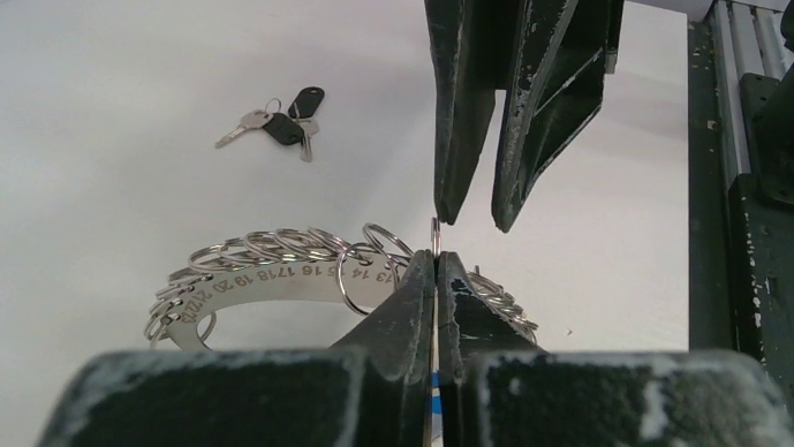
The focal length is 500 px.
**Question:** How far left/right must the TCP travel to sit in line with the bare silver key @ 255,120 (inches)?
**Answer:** 5.9 inches to the left.

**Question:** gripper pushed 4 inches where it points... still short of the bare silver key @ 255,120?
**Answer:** Yep.

